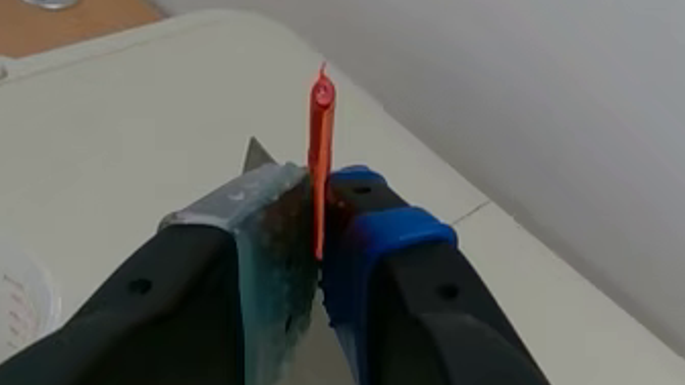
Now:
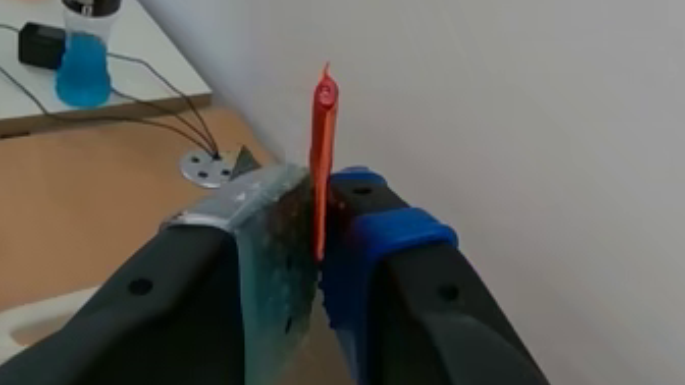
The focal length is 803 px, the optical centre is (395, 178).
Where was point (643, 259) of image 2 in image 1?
[492, 15]
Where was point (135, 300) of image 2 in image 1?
on the gripper
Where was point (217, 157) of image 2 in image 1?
out of view
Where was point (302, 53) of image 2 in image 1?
out of view
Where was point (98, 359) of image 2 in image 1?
on the gripper
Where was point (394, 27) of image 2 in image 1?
out of view
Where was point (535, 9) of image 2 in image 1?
out of view
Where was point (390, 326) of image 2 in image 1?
on the gripper
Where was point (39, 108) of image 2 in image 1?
out of view
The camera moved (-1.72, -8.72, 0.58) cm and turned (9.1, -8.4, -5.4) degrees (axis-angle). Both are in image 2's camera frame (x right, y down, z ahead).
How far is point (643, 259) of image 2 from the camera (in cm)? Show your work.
In image 1: (492, 15)
Lens distortion: small
Corrected for the turn = (492, 15) rotated by (-9.1, 8.4, 5.4) degrees = (621, 157)
Parallax in y = 157 - 259 = -102 px
Pixels from centre = 157 - 178 = -21 px
Depth = (focal length * move down - pixels from centre * move ahead) / parallax = (803 * (-8.72) - (-21) * 0.58) / (-102) = (-7002.16 - (-12.18)) / (-102) = -6989.98 / (-102) = 68.5 cm
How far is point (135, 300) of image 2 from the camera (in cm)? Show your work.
In image 1: it moves with the camera, so can't triangulate
Depth by eye ~ 8.6 cm
